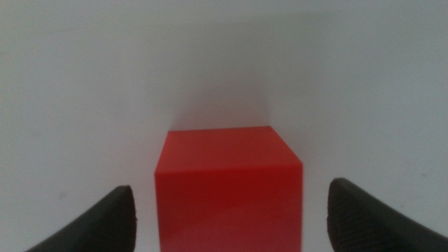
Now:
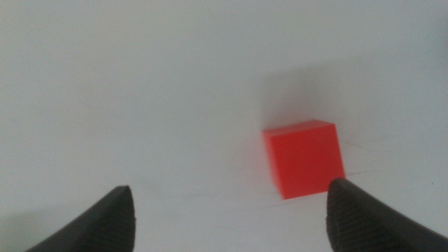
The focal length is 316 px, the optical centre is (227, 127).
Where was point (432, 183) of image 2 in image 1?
out of view
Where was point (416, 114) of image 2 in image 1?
out of view
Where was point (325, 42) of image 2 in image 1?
out of view
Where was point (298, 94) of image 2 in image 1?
out of view
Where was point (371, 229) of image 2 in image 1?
on the gripper
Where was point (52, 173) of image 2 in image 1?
out of view
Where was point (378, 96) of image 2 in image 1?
out of view
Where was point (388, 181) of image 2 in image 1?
out of view
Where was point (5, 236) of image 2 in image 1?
out of view
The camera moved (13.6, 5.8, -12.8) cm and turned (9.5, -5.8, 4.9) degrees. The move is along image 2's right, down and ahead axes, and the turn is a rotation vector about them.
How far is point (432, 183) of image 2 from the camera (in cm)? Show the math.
Same point in image 1: out of view, so can't triangulate
Depth ~ 28.5 cm
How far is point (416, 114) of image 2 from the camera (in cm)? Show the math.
Same point in image 1: out of view, so can't triangulate
Depth ~ 28.1 cm
